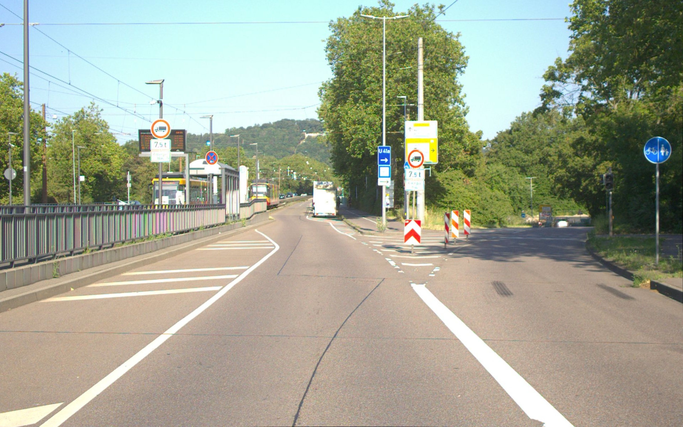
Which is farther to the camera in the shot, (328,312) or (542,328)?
(328,312)

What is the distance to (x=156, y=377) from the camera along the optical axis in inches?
421

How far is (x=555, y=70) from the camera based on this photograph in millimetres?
68672

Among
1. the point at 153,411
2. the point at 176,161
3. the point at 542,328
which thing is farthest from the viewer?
the point at 176,161

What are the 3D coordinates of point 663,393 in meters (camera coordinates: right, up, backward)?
(2.73, -1.53, -10.23)

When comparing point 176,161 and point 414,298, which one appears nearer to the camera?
point 414,298

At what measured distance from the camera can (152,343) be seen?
13231 millimetres

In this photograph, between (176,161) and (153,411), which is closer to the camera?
(153,411)

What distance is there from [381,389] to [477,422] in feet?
5.27

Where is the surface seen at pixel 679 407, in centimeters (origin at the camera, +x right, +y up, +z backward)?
(265, -153, -948)

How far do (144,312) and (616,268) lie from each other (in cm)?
1734

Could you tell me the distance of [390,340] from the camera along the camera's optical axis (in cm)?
1387

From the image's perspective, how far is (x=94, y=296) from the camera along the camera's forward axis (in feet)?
64.7

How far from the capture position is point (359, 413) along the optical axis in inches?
351

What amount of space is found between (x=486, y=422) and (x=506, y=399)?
114 cm

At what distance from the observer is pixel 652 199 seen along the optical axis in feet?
210

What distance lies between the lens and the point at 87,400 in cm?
942

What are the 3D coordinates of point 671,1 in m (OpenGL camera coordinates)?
(9.52, 5.89, -34.90)

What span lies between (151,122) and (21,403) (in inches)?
1083

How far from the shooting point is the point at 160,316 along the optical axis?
16370 mm

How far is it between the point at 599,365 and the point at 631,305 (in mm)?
8093

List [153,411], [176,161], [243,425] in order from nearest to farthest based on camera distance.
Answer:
[243,425], [153,411], [176,161]

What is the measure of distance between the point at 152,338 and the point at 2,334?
5.79 ft
